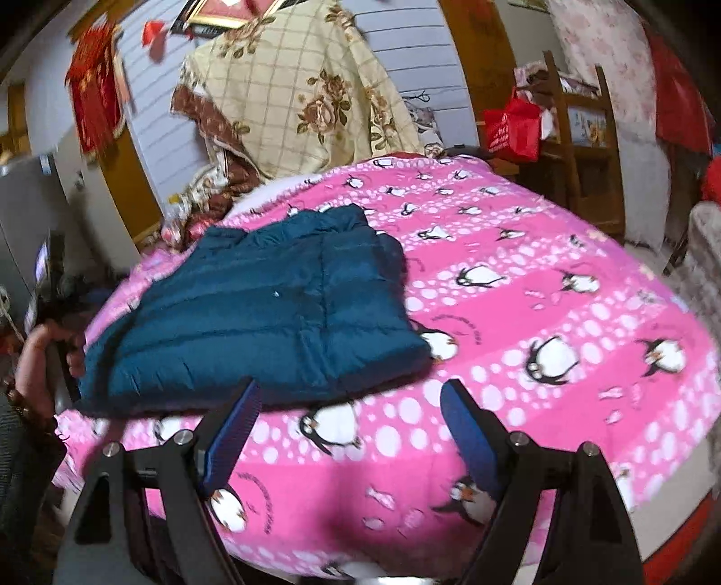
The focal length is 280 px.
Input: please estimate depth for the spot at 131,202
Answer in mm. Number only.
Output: 1190
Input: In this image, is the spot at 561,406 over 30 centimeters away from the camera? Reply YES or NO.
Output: NO
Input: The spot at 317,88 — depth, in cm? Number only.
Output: 85.9
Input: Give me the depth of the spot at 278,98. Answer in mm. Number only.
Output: 901
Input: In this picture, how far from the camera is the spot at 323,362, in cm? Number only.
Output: 20.1
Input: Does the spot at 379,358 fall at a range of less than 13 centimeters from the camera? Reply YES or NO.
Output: NO
